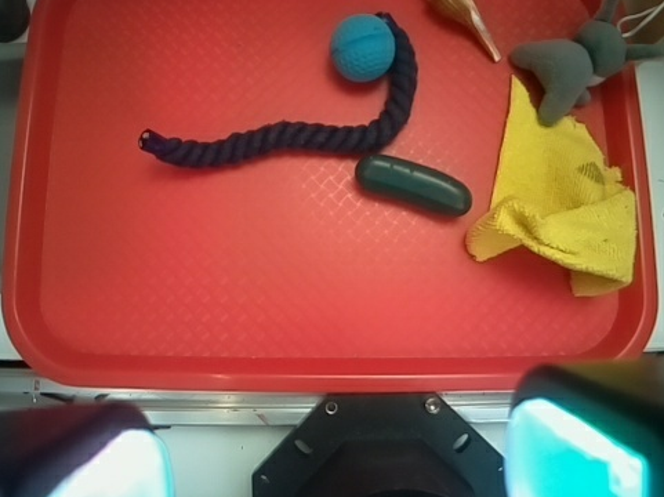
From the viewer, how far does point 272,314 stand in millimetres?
281

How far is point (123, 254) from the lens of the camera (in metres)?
0.286

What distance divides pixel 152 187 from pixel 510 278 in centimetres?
23.5

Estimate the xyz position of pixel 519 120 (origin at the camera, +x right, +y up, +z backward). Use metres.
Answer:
(0.125, 0.085, -0.298)

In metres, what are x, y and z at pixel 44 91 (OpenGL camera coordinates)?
(-0.191, 0.104, -0.294)

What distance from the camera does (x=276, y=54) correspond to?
0.304 meters

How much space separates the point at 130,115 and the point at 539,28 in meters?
0.290

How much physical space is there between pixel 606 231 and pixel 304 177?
0.178m

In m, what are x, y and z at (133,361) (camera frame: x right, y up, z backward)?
(-0.121, -0.069, -0.276)

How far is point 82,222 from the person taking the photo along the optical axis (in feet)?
0.949

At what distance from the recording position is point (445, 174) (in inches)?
10.83

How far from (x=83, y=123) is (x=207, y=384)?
0.621 feet

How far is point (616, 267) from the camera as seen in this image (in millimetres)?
240

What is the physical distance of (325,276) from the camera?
0.284 meters

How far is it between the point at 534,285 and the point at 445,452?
4.63 inches

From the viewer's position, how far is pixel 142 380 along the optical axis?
26.7 cm

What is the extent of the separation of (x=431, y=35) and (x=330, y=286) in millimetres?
186

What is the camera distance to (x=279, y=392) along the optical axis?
10.95 inches
